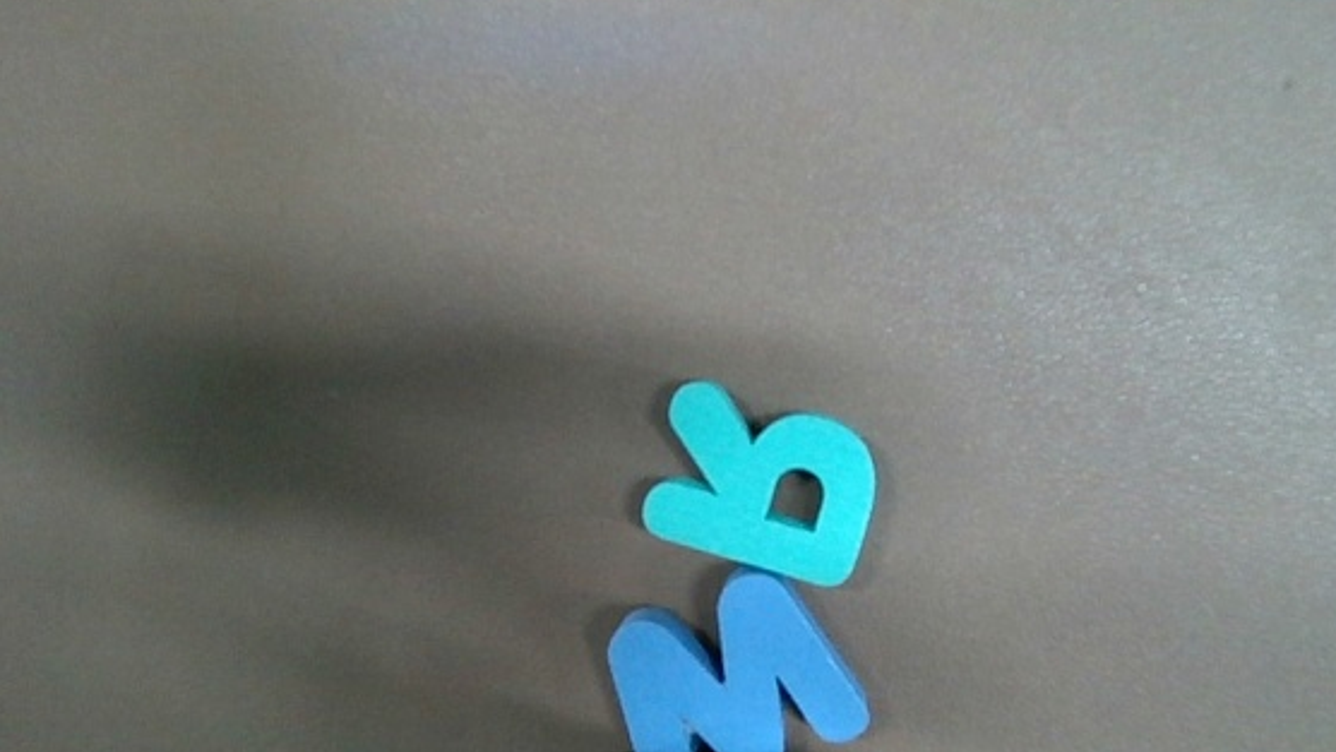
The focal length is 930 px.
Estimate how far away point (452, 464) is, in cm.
15.6
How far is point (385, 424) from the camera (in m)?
0.156
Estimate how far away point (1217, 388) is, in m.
0.143
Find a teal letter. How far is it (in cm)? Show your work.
Pixel: (724, 517)
Edges: (698, 464), (870, 516)
Span in pixels = sqrt((870 - 698)**2 + (516 - 464)**2) = 180 px
Real span ~ 2.8 cm
Depth = focal length * real span / span in pixels = 930 * 2.8 / 180 = 14.5 cm
